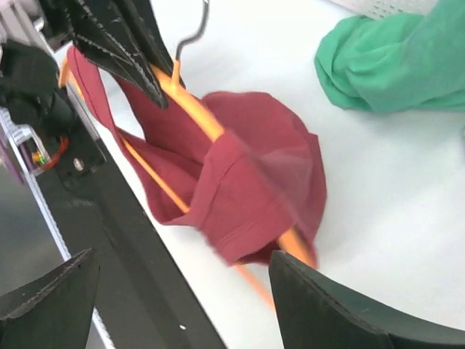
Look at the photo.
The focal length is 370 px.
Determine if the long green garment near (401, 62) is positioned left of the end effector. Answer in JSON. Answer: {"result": false}
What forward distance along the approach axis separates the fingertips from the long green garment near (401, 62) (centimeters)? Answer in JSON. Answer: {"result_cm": 25.3}
